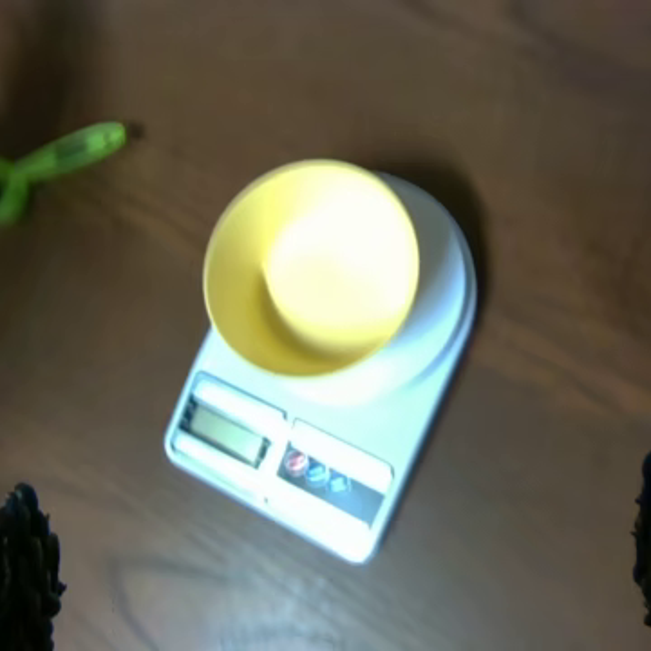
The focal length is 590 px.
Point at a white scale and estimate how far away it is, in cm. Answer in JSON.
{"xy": [302, 443], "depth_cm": 35.7}
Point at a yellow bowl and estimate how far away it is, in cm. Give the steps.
Position in the image: (310, 259)
Opposite edges: (311, 161), (311, 375)
Apparent size = 375 - 161 = 214 px
True size ~ 11.7 cm
Depth = focal length * true size / apparent size = 590 * 11.7 / 214 = 32.3 cm
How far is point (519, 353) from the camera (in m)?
0.354
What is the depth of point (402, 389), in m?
0.339
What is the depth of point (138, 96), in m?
0.467
